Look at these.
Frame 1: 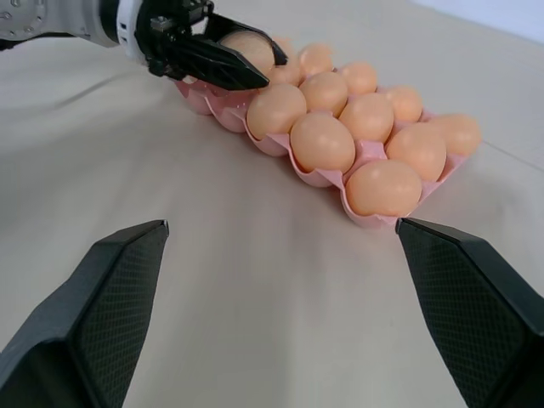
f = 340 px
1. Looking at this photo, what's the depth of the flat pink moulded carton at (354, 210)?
Roughly 8.5 in from the viewpoint.
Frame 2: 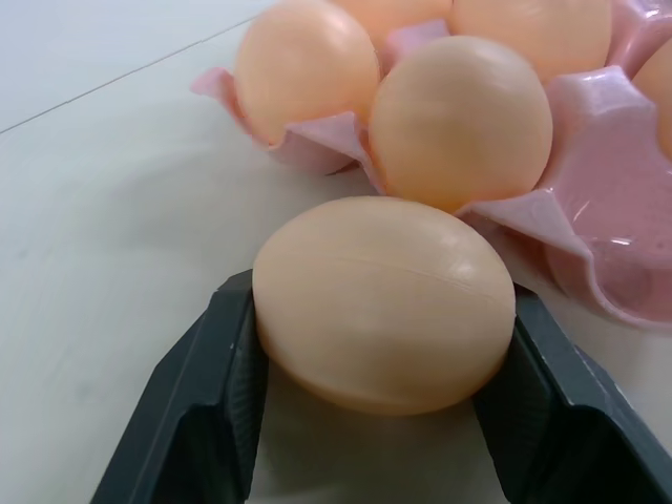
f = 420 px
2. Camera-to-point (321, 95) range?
Roughly 3.8 in from the viewpoint.
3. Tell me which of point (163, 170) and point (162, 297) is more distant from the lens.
Point (163, 170) is further.
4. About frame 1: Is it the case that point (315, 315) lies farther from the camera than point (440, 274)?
yes
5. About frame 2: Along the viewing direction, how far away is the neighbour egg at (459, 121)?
3.2 in from the camera.
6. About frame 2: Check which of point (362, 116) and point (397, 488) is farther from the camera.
The farther one is point (362, 116).
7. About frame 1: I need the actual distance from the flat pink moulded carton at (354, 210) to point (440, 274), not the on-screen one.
About 5.4 in.
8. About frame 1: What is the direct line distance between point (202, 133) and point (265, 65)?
Around 3.2 in.
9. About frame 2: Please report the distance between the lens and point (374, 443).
That's 3.2 in.
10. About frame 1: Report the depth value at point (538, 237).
It's about 9.3 in away.
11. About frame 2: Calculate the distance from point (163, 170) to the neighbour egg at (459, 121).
3.8 in or so.
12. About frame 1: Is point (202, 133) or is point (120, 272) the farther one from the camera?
Point (202, 133) is farther.
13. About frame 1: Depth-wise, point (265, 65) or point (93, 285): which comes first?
Point (93, 285) is closer.
